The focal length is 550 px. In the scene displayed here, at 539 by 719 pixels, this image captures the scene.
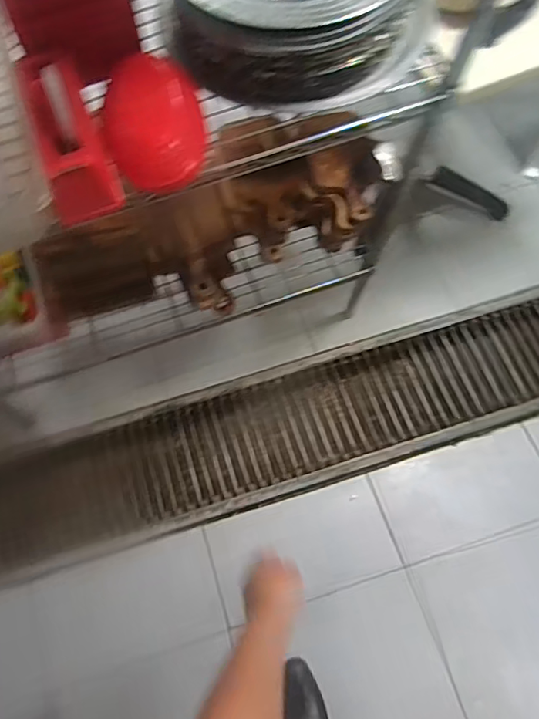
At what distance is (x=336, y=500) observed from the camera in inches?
54.05

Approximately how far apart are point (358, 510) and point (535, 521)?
425 mm

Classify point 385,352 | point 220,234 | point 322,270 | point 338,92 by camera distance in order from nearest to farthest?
point 338,92, point 220,234, point 322,270, point 385,352

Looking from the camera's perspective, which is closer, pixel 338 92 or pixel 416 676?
pixel 338 92

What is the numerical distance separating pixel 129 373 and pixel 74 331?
0.990 ft

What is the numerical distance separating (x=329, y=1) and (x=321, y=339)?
95.2cm

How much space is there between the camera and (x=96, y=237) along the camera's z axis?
0.920 meters

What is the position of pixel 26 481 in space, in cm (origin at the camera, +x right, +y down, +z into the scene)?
(-59.5, 29.6, 133.3)

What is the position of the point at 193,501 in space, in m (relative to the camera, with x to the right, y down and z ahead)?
(-0.191, 0.343, 1.382)

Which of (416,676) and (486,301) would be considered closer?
(416,676)

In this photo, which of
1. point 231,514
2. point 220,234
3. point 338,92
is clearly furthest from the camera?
point 231,514

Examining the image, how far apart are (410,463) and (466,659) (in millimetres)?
408

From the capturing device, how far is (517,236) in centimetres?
162.5

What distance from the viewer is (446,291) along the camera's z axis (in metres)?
1.598

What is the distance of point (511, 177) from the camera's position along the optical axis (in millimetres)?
1705

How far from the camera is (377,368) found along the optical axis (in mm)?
1494

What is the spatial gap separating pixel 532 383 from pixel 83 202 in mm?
1279

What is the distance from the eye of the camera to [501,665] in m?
1.313

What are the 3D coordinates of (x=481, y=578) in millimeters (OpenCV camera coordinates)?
(475, 487, 1369)

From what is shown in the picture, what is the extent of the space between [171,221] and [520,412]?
3.314ft

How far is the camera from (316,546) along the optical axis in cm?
134.5

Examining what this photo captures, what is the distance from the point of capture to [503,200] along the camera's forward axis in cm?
162.3

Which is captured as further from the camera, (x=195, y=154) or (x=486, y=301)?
(x=486, y=301)
